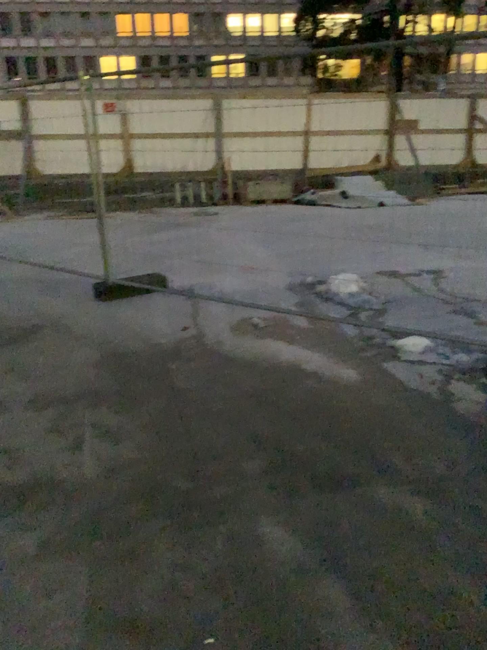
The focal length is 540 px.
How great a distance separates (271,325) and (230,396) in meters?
1.21

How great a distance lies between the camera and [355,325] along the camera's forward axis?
4113mm

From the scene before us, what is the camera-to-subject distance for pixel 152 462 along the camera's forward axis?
254cm

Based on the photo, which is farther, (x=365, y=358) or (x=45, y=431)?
(x=365, y=358)

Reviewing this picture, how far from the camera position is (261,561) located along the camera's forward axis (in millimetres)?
1956

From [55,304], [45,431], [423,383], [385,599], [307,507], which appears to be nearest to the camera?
[385,599]

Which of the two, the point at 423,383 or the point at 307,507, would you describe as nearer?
the point at 307,507

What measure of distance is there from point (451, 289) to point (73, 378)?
3.33 metres

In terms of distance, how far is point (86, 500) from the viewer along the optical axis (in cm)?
229

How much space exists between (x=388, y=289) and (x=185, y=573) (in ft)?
11.6

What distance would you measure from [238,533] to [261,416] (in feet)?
2.95

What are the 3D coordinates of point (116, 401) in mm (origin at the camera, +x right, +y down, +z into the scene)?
(-732, 485, 3125)

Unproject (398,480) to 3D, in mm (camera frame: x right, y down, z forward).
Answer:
(693, 720, 2387)

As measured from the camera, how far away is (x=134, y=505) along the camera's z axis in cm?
226

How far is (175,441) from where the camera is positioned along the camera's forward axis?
8.87ft

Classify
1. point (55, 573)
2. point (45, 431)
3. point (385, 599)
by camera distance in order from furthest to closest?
1. point (45, 431)
2. point (55, 573)
3. point (385, 599)

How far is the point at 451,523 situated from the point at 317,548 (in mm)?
556

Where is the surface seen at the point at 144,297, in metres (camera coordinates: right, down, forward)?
(-0.90, -0.19, 4.93)

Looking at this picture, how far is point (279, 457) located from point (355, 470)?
14.1 inches

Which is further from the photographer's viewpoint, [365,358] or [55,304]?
[55,304]

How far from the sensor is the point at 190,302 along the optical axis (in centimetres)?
480

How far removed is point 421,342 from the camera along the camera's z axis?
378cm

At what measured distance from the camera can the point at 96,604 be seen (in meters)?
1.79
